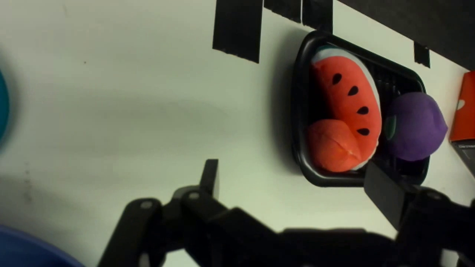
What is the depth value of the watermelon-slice plush at (358,96), in centimetres? Leave out the unit. -> 25.9
For my lab report, what is the width of the red-orange round plush at (330,146), in centimetres? Leave out the unit. -> 4.3
Okay, the red-orange round plush at (330,146) versus the purple plush at (415,127): which one's closer to the camera? -> red-orange round plush
